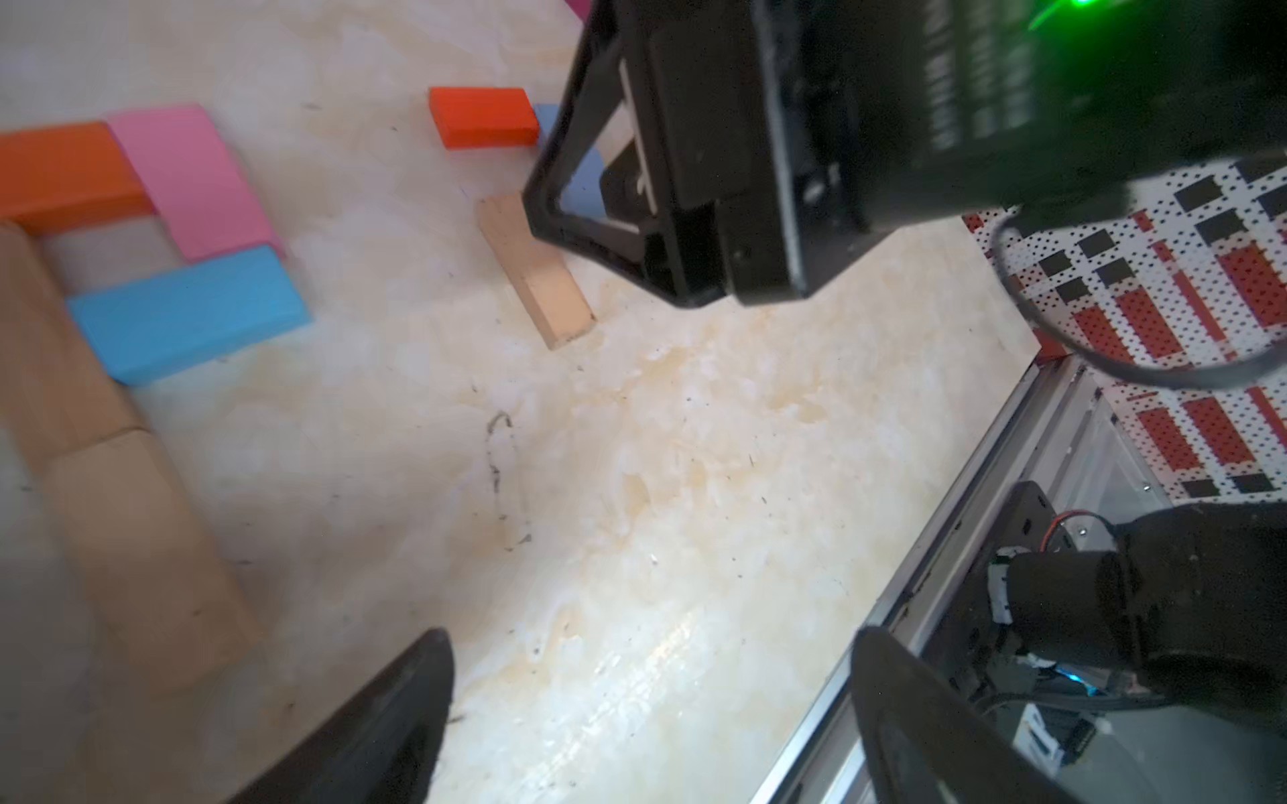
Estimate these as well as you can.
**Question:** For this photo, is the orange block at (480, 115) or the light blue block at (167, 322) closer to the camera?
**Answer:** The light blue block

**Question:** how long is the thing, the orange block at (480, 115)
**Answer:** Around 52 millimetres

